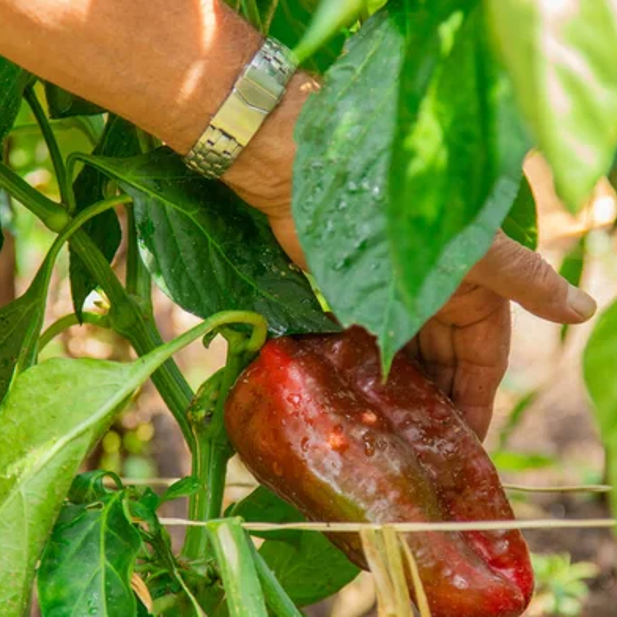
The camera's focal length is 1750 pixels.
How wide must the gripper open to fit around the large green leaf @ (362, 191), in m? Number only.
0.07

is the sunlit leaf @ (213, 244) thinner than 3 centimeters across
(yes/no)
no

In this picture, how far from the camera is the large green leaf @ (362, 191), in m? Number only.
0.58

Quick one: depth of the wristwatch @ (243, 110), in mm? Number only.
698

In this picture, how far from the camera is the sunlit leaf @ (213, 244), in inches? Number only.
29

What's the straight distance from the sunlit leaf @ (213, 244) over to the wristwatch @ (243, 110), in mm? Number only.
67

